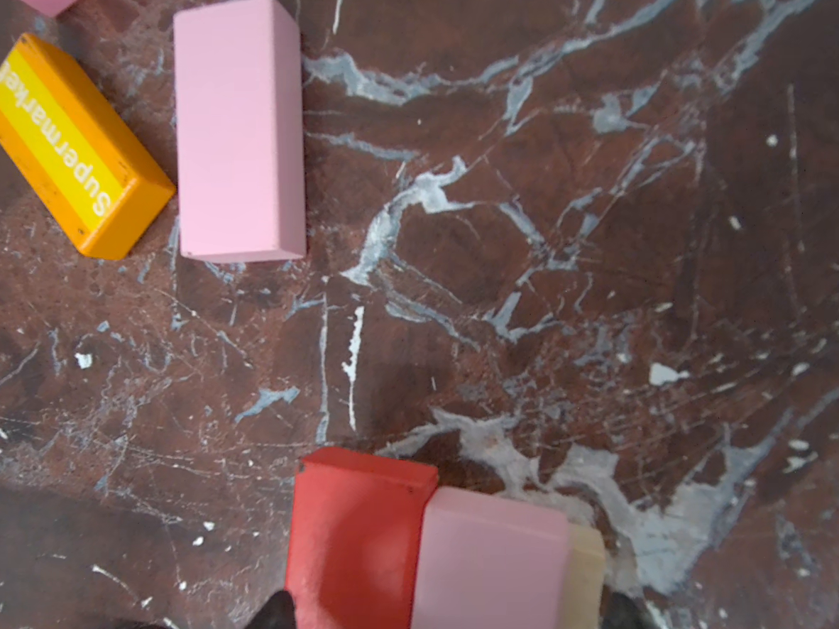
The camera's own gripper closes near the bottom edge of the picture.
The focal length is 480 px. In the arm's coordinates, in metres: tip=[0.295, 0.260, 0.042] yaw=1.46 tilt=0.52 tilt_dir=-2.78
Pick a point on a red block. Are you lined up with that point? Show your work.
Red block: at (363, 498)
Going straight down, the gripper lands at: (445, 601)
Error right in the image ≈ -0.017 m
Error up in the image ≈ 0.019 m
Image right, in the arm's axes = (cos(yaw), sin(yaw)) = (cos(1.46), sin(1.46)) = (0.111, 0.994)
Image up, in the arm's axes = (-sin(yaw), cos(yaw)) = (-0.994, 0.111)
Move = error right × image right + error up × image up = -0.017 × (0.111, 0.994) + 0.019 × (-0.994, 0.111) = (-0.021, -0.015) m
New position = tip + move = (0.295, 0.260) + (-0.021, -0.015) = (0.274, 0.245) m
Distance to move = √((-0.021)² + (-0.015)²) = 0.026 m
Lined up (within 0.02 m)? 0.026 ≥ 0.02, so no
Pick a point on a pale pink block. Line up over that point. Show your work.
Pale pink block: at (495, 544)
Going straight down, the gripper lands at: (445, 601)
Error right in the image ≈ 0.011 m
Error up in the image ≈ 0.011 m
Image right, in the arm's axes = (cos(yaw), sin(yaw)) = (cos(1.46), sin(1.46)) = (0.111, 0.994)
Image up, in the arm's axes = (-sin(yaw), cos(yaw)) = (-0.994, 0.111)
Move = error right × image right + error up × image up = 0.011 × (0.111, 0.994) + 0.011 × (-0.994, 0.111) = (-0.010, 0.012) m
New position = tip + move = (0.295, 0.260) + (-0.010, 0.012) = (0.285, 0.272) m
Distance to move = √((-0.010)² + 0.012²) = 0.016 m
Lined up already (within 0.02 m)? 0.016 < 0.02, so yes
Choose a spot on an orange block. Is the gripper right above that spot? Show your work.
Orange block: at (94, 174)
Going straight down, the gripper lands at: (445, 601)
Error right in the image ≈ -0.102 m
Error up in the image ≈ 0.093 m
Image right, in the arm's axes = (cos(yaw), sin(yaw)) = (cos(1.46), sin(1.46)) = (0.111, 0.994)
Image up, in the arm's axes = (-sin(yaw), cos(yaw)) = (-0.994, 0.111)
Move = error right × image right + error up × image up = -0.102 × (0.111, 0.994) + 0.093 × (-0.994, 0.111) = (-0.104, -0.091) m
New position = tip + move = (0.295, 0.260) + (-0.104, -0.091) = (0.191, 0.169) m
Distance to move = √((-0.104)² + (-0.091)²) = 0.138 m
Lined up (within 0.02 m)? 0.138 ≥ 0.02, so no
